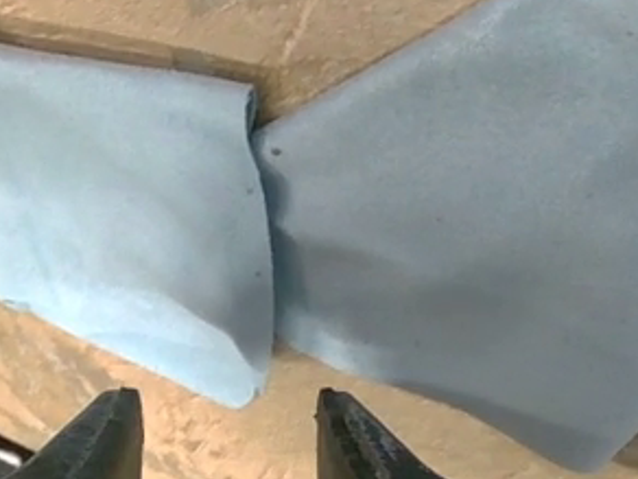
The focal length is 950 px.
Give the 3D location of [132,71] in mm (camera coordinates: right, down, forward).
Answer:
(-27, -24, 135)

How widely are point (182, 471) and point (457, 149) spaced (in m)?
0.119

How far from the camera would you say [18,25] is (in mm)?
149

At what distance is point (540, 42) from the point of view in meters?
0.104

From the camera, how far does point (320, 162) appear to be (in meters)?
0.132

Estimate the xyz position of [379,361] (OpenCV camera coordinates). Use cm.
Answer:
(0.9, 1.9, 15.1)

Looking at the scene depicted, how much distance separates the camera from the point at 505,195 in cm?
11.8

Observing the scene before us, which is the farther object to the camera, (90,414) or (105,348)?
(105,348)

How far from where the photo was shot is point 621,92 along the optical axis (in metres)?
0.102

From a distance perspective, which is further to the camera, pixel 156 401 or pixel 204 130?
pixel 156 401

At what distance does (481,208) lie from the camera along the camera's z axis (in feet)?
0.399

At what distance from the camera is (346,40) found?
4.82 inches

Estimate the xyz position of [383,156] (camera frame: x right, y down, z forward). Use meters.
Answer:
(0.008, -0.011, 0.127)

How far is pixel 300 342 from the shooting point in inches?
6.21

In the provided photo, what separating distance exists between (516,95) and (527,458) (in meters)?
0.066

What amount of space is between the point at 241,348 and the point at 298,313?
0.016 metres

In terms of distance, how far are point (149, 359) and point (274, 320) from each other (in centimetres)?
3.9

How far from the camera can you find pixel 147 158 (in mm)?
144

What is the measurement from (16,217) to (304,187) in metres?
0.069

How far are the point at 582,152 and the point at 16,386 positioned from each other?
0.161 m
